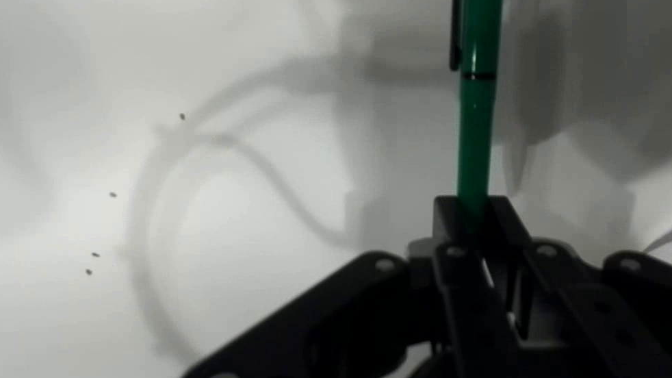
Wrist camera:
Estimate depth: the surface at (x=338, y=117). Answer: 8.7 in or so.
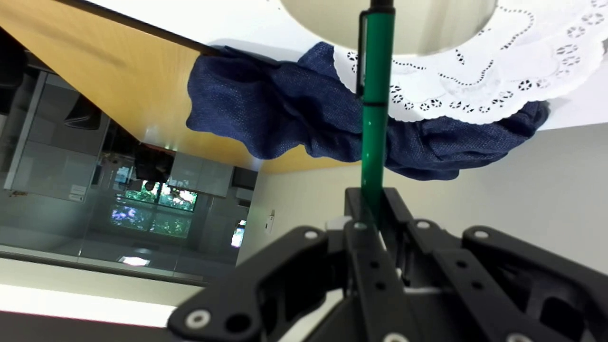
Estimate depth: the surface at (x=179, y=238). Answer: 205.2 in or so.
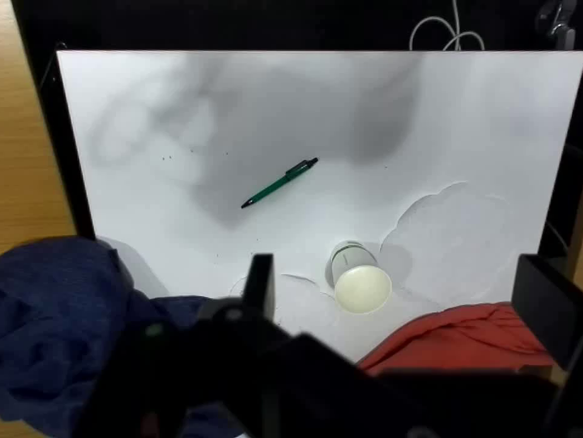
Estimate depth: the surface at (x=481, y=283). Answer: 32.7 in or so.
